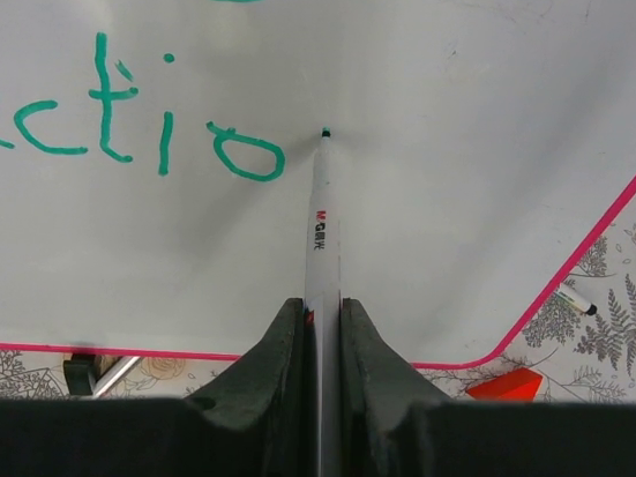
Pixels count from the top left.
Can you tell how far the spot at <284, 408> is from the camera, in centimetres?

7.9 centimetres.

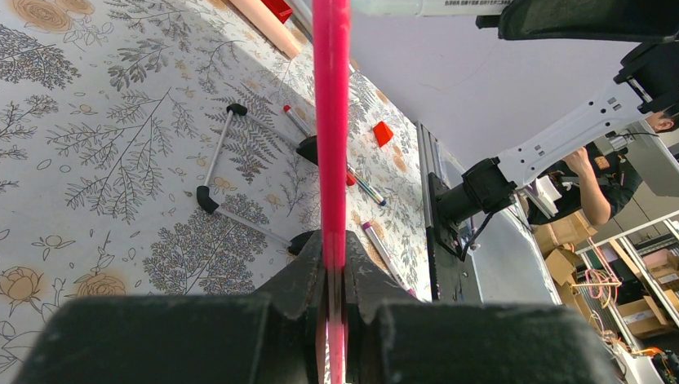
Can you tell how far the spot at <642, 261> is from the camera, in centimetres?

355.2 centimetres.

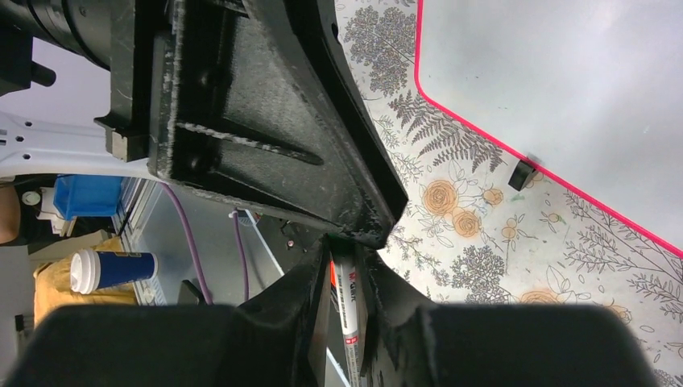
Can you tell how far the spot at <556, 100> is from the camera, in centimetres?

26.1 centimetres.

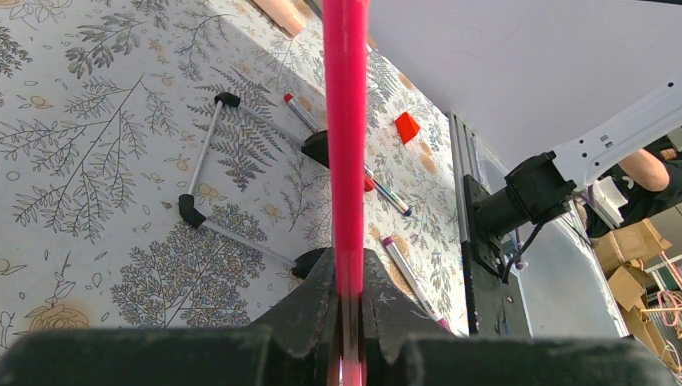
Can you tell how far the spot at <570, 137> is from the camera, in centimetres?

90.0 centimetres.

